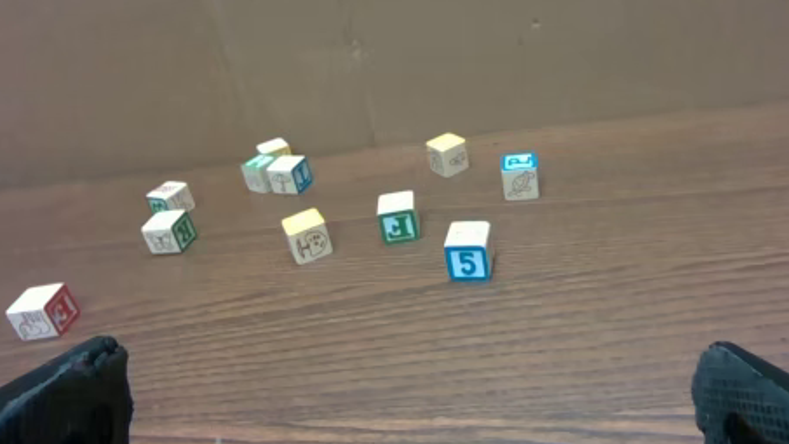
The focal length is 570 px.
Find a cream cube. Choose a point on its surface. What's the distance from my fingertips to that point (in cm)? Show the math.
Where the fingertips would meet: at (423, 369), depth ≈ 9.5 cm
Cream cube: at (303, 225), depth ≈ 45.5 cm
Ahead = object depth − fingertip depth = 45.5 − 9.5 = 36.0 cm
Right of the fingertips ≈ -9.7 cm
Down from the fingertips ≈ 1.7 cm
Total distance = √(ahead² + right² + down²) = √(36.0² + (-9.7)² + 1.7²) = 37.3 cm
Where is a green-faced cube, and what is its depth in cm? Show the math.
Location: (397, 215)
Opposite edges: (394, 194), (402, 242)
Span in pixels = √((402 − 394)² + (242 − 194)²) = 49 px
Real span ≈ 4.0 cm
Distance = focal length × real span / span in pixels = 570 × 4.0 / 49 = 46.5 cm
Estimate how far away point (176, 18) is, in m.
0.61
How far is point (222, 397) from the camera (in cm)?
34.4
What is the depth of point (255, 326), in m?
0.40
